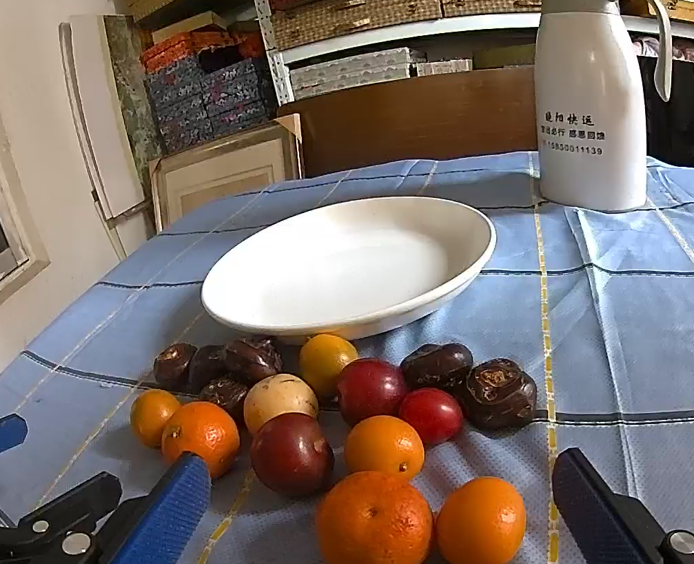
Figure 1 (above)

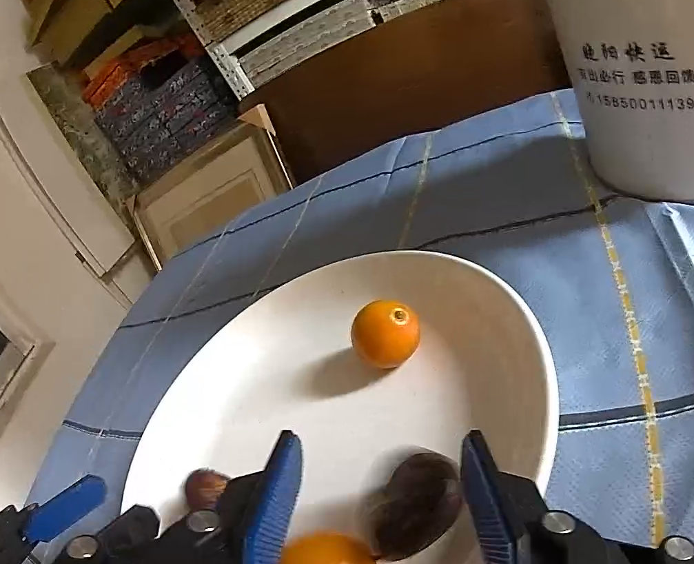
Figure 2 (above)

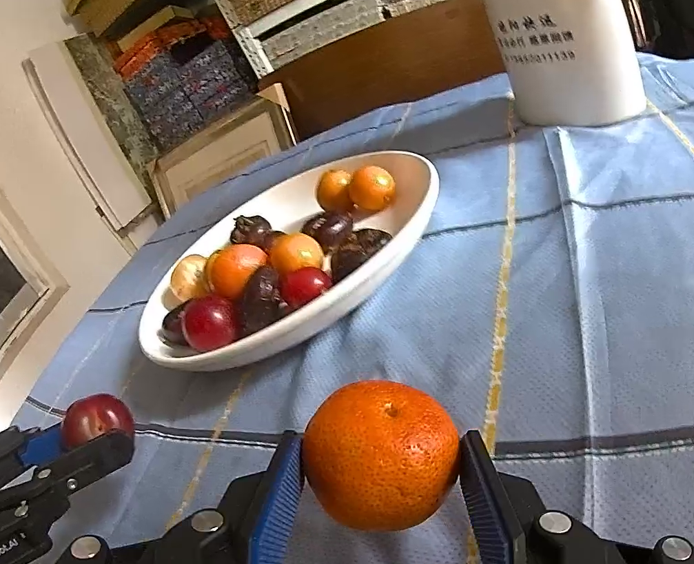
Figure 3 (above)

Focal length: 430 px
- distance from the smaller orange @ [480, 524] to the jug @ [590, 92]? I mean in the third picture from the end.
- Roughly 17.1 inches in a straight line.
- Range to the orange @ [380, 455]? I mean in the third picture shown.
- Its depth is about 4.0 inches.
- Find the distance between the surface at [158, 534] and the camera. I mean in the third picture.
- About 7.1 inches from the camera.
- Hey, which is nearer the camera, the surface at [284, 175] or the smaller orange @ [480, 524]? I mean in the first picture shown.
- The smaller orange @ [480, 524] is closer.
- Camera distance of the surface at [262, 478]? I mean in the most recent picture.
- Close to 3.7 inches.
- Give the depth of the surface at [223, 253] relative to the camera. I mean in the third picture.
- 11.3 inches.
